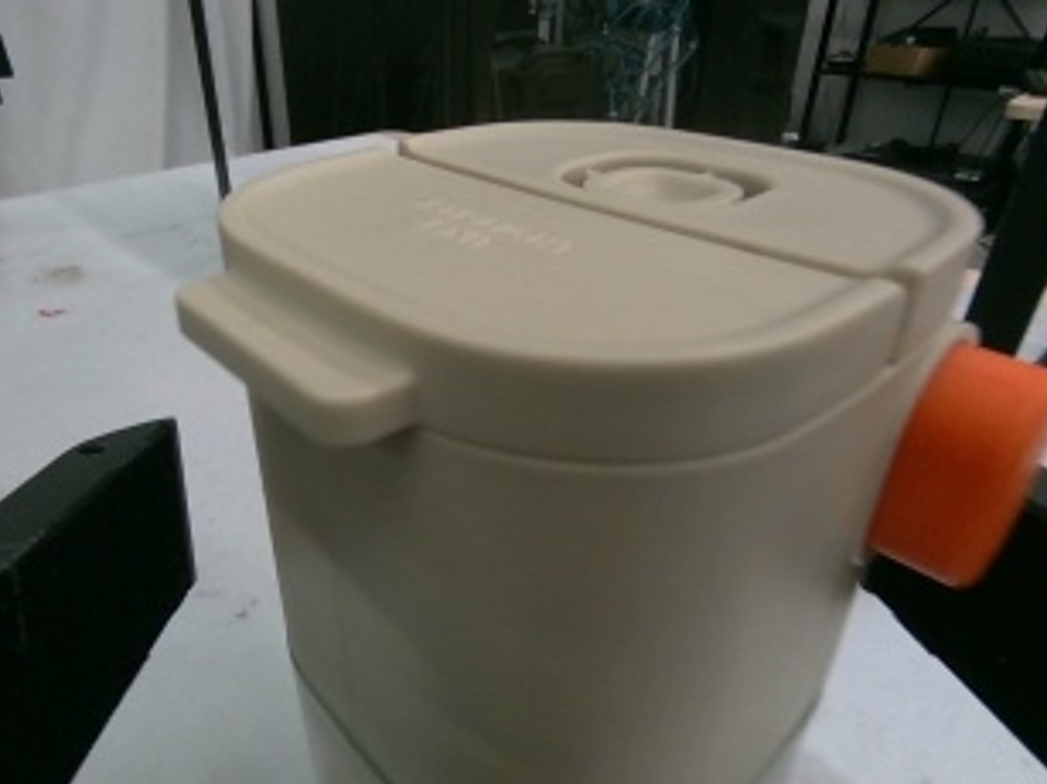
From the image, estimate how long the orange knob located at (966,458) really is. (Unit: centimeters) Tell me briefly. The estimated length of the orange knob located at (966,458) is 1.7 cm.
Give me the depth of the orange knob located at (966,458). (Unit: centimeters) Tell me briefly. The range from the camera to the orange knob located at (966,458) is 5.2 cm.
